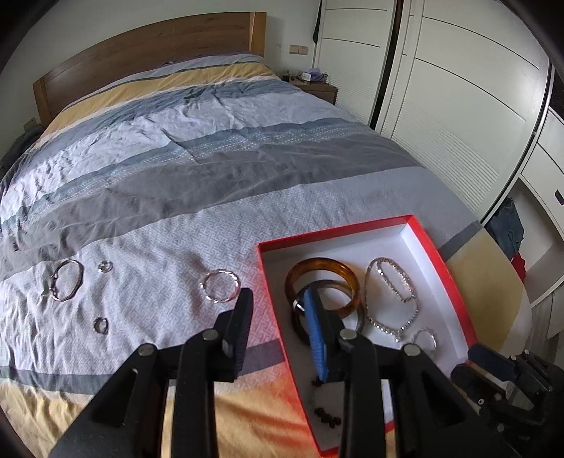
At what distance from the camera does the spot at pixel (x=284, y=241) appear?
21.1 centimetres.
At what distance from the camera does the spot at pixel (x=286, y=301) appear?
20.7 centimetres.
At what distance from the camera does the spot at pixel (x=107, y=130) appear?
49.8 centimetres.
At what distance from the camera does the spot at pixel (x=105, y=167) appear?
35.8 centimetres.
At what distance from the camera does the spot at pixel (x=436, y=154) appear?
85.9 centimetres.
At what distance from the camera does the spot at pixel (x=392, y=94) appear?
96.5 centimetres.
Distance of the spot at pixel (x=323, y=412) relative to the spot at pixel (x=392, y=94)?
145.8 centimetres.
